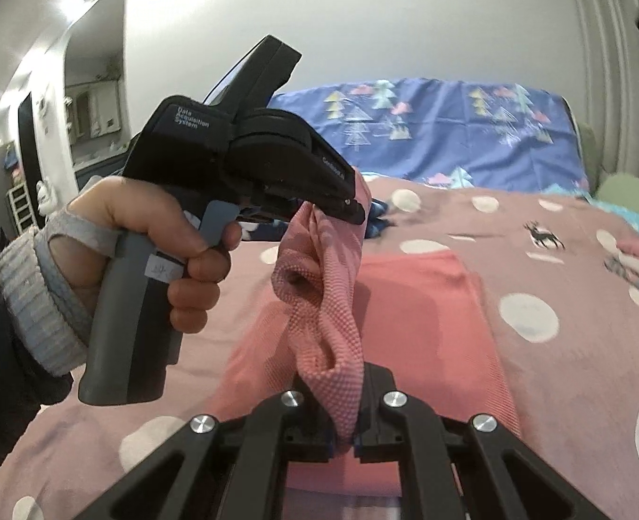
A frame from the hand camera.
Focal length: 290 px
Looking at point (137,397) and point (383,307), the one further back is point (383,307).
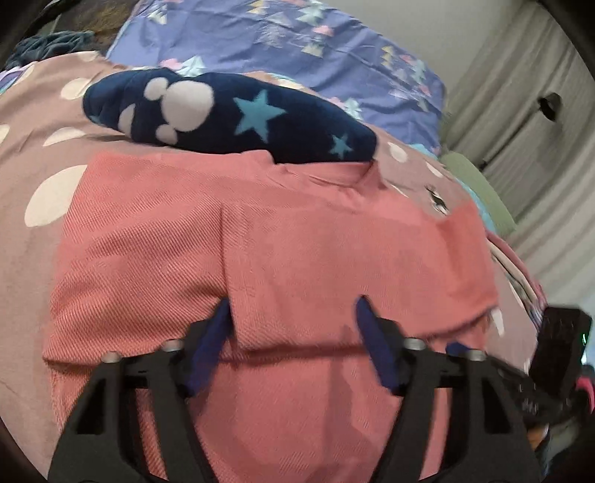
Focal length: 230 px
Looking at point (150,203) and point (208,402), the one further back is point (150,203).
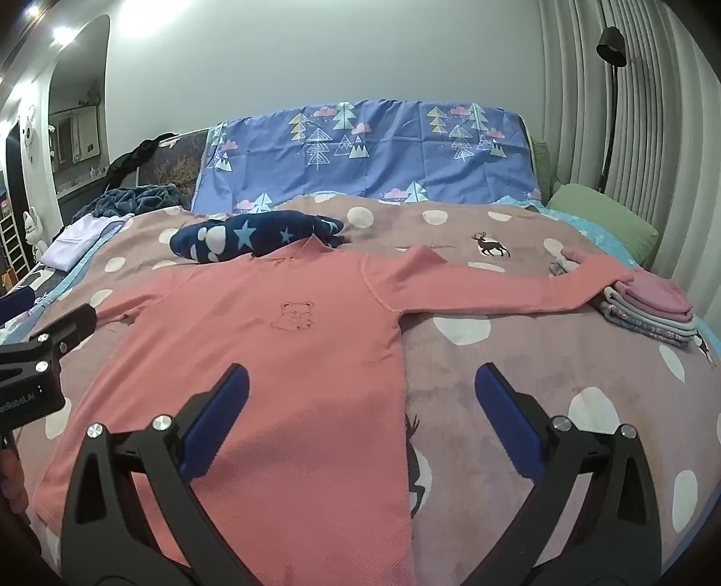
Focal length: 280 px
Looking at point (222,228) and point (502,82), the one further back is point (502,82).
